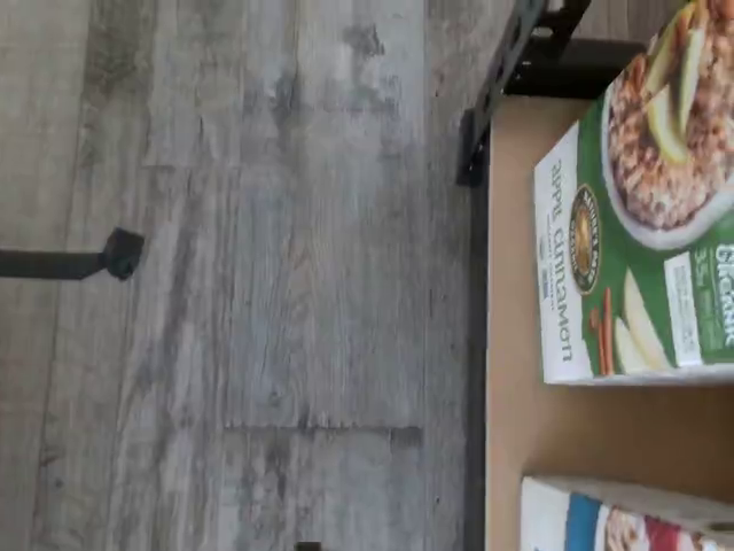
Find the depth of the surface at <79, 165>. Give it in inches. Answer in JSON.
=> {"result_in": 19.3}
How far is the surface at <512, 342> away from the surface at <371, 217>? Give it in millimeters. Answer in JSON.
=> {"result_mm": 148}
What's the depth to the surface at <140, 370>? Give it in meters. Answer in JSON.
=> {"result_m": 0.462}
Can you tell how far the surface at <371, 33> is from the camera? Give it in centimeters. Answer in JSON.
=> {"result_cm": 51.5}
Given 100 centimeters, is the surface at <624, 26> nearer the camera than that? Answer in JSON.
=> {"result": true}
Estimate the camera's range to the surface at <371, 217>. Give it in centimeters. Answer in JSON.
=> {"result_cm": 48.8}
